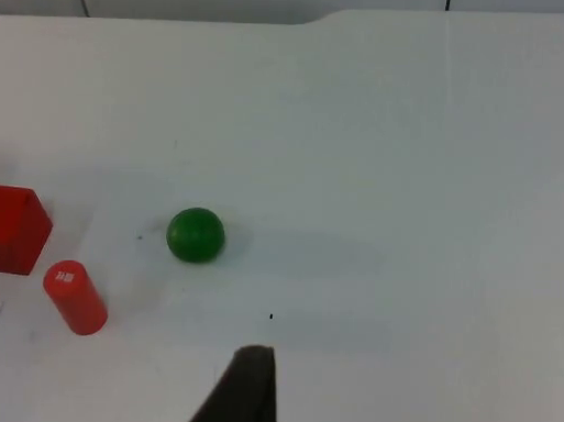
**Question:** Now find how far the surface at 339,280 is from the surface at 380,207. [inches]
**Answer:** around 3.2 inches

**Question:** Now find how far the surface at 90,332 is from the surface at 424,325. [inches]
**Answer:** around 9.8 inches

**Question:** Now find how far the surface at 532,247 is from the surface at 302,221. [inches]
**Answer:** around 7.3 inches

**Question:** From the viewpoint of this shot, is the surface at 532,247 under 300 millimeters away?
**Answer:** no

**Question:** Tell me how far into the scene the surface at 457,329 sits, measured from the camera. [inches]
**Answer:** around 19.4 inches

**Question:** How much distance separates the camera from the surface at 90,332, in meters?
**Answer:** around 0.504 meters

